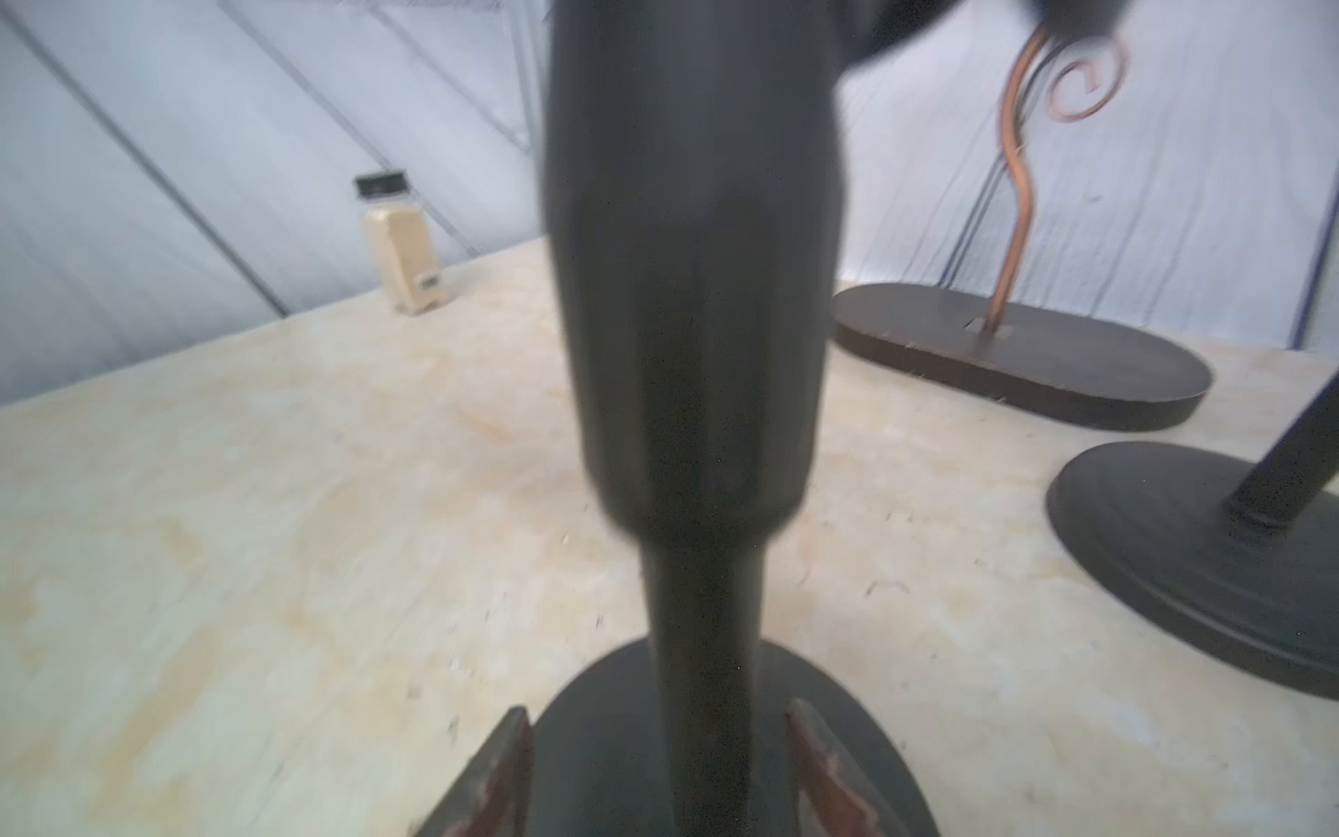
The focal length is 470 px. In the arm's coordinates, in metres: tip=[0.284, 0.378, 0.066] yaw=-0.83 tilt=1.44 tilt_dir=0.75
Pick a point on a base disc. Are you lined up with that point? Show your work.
Base disc: at (1201, 550)
Where the gripper would land if it went straight down: (676, 826)
Offset right in the image: about 0.196 m
Offset up in the image: about 0.075 m
Image right, in the arm's axes = (cos(yaw), sin(yaw)) = (cos(-0.83), sin(-0.83)) = (0.675, -0.738)
Image up, in the arm's axes = (-sin(yaw), cos(yaw)) = (0.738, 0.675)
Move = offset right * image right + offset up * image up = 0.196 * (0.675, -0.738) + 0.075 * (0.738, 0.675) = (0.188, -0.094) m
Target = tip + move = (0.284, 0.378) + (0.188, -0.094) = (0.472, 0.284) m
Distance to move = sqrt(0.188^2 + (-0.094)^2) = 0.210 m
Lined up (within 0.02 m)? 0.210 >= 0.02, so no
